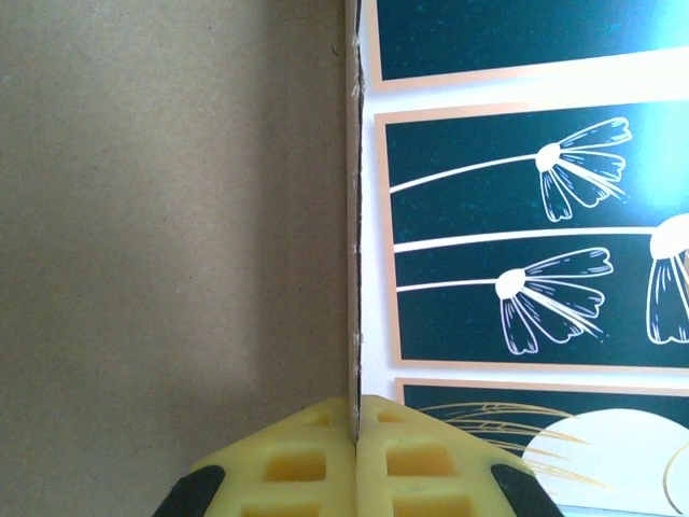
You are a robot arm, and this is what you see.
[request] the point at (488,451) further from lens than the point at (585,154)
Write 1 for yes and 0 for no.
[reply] 0
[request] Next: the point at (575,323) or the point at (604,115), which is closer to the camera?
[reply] The point at (604,115)
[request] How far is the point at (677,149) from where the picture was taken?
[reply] 40.9 cm
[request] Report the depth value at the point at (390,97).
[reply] 43.8 cm
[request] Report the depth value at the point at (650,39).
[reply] 37.7 cm
